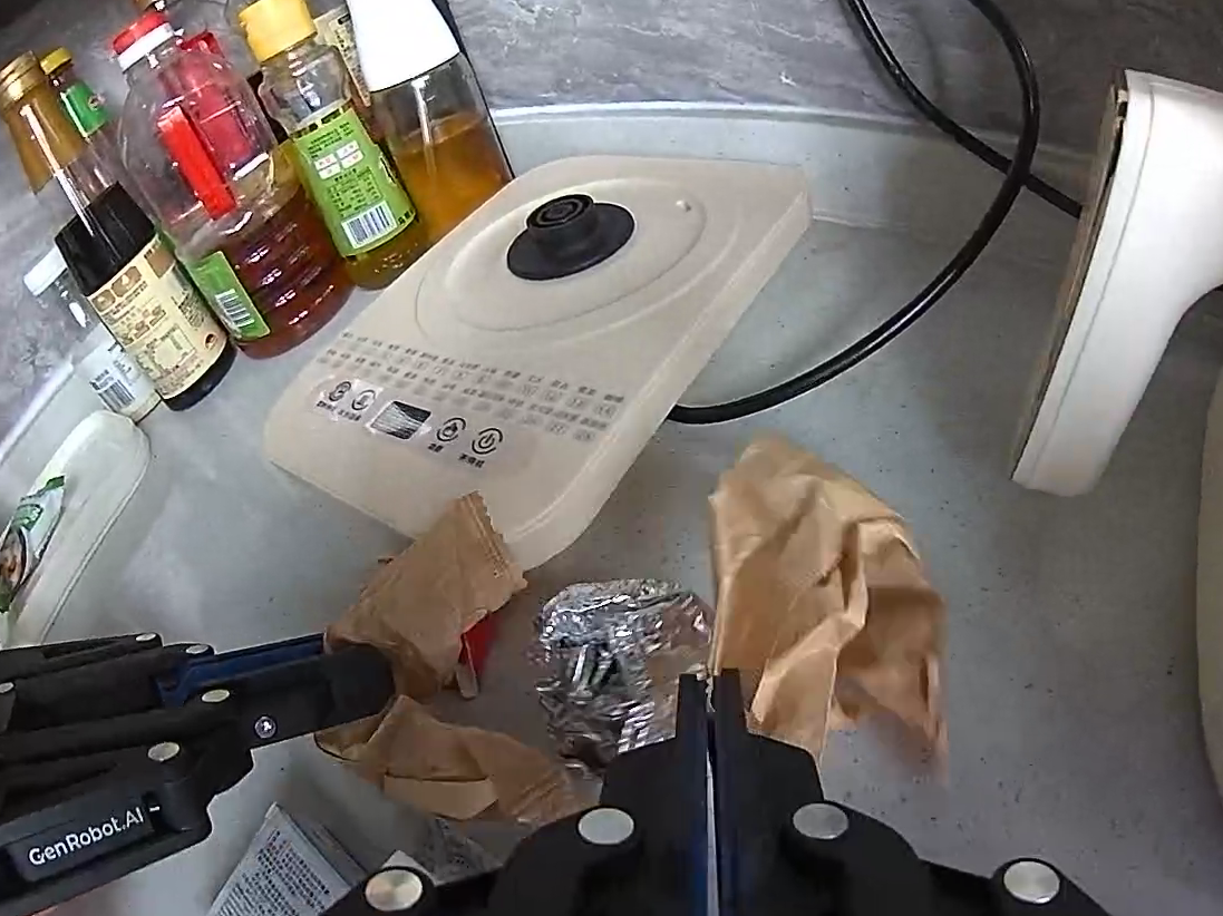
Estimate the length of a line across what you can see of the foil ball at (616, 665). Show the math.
True size ≈ 4.5 cm
Edges: (595, 771), (633, 580)
Apparent size = √((633 - 595)² + (771 - 580)²) = 195 px
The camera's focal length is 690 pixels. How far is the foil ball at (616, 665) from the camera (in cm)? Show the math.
Distance = focal length × true size / apparent size = 690 × 4.5 / 195 = 15.9 cm
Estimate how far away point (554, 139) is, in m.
0.34
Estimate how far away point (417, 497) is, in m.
0.20
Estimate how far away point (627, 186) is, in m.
0.29
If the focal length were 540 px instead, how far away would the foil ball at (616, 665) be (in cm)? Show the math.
Distance = focal length × true size / apparent size = 540 × 4.5 / 195 = 12.5 cm
